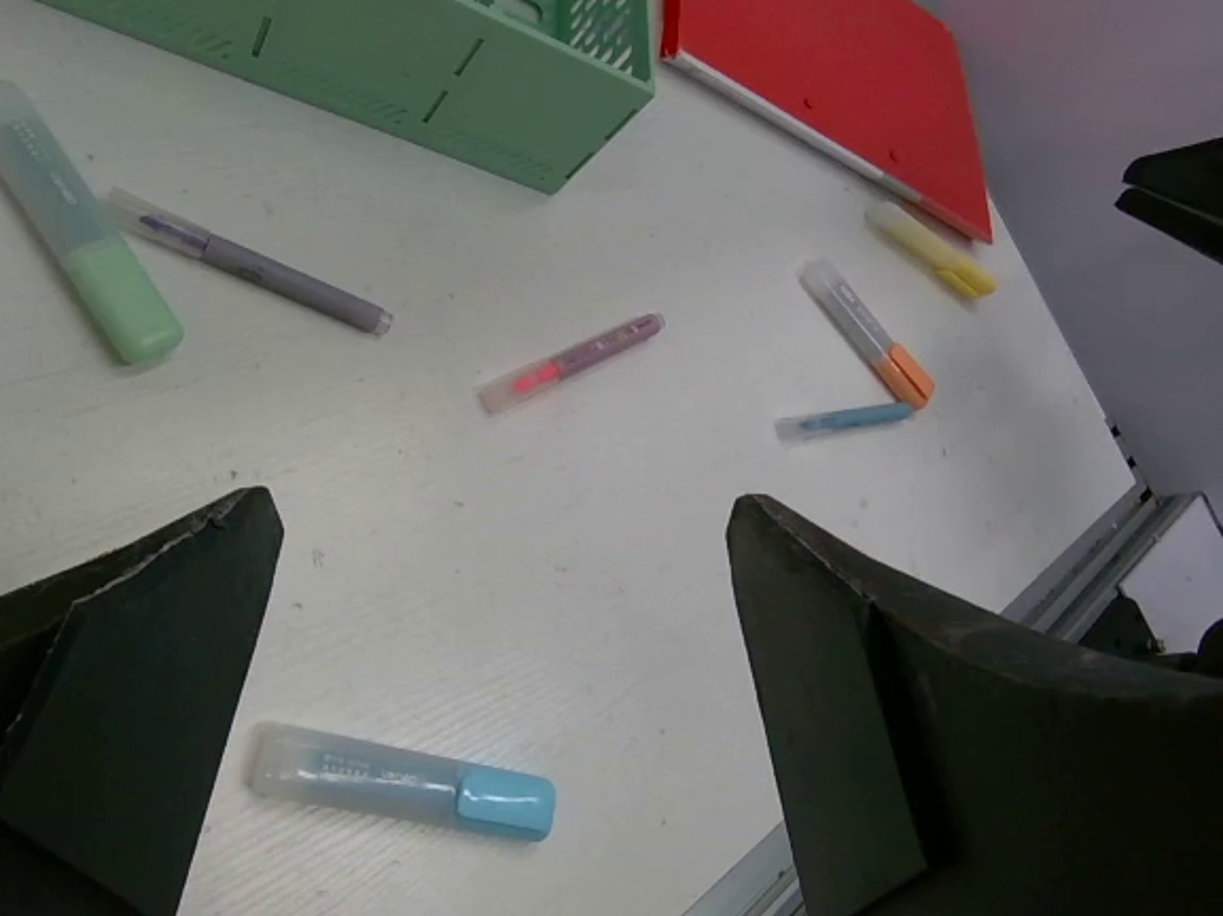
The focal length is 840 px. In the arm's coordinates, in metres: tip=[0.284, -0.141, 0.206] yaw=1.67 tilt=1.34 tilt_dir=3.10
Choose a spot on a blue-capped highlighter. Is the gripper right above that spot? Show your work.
Blue-capped highlighter: pixel (312, 768)
Where the gripper would land: (250, 645)
Error right in the image: about 0.028 m
Error up in the image: about -0.042 m
Image right, in the arm's axes = (cos(yaw), sin(yaw)) = (cos(1.67), sin(1.67)) = (-0.099, 0.995)
Image up, in the arm's axes = (-sin(yaw), cos(yaw)) = (-0.995, -0.099)
Move = error right * image right + error up * image up = 0.028 * (-0.099, 0.995) + (-0.042) * (-0.995, -0.099) = (0.039, 0.032) m
Target = tip + move = (0.284, -0.141) + (0.039, 0.032) = (0.323, -0.109) m
Length of the move = sqrt(0.039^2 + 0.032^2) = 0.050 m
Lined up (within 0.02 m)? 0.050 >= 0.02, so no
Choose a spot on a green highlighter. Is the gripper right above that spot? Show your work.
Green highlighter: pixel (104, 270)
Where the gripper would land: (250, 645)
Error right in the image: about -0.074 m
Error up in the image: about 0.124 m
Image right, in the arm's axes = (cos(yaw), sin(yaw)) = (cos(1.67), sin(1.67)) = (-0.099, 0.995)
Image up, in the arm's axes = (-sin(yaw), cos(yaw)) = (-0.995, -0.099)
Move = error right * image right + error up * image up = -0.074 * (-0.099, 0.995) + 0.124 * (-0.995, -0.099) = (-0.116, -0.086) m
Target = tip + move = (0.284, -0.141) + (-0.116, -0.086) = (0.168, -0.227) m
Length of the move = sqrt((-0.116)^2 + (-0.086)^2) = 0.144 m
Lined up (within 0.02 m)? 0.144 >= 0.02, so no
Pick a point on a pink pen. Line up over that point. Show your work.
Pink pen: pixel (556, 367)
Where the gripper would land: (250, 645)
Error right in the image: about 0.122 m
Error up in the image: about 0.138 m
Image right, in the arm's axes = (cos(yaw), sin(yaw)) = (cos(1.67), sin(1.67)) = (-0.099, 0.995)
Image up, in the arm's axes = (-sin(yaw), cos(yaw)) = (-0.995, -0.099)
Move = error right * image right + error up * image up = 0.122 * (-0.099, 0.995) + 0.138 * (-0.995, -0.099) = (-0.149, 0.108) m
Target = tip + move = (0.284, -0.141) + (-0.149, 0.108) = (0.135, -0.033) m
Length of the move = sqrt((-0.149)^2 + 0.108^2) = 0.184 m
Lined up before the move (within 0.02 m)? 0.184 >= 0.02, so no
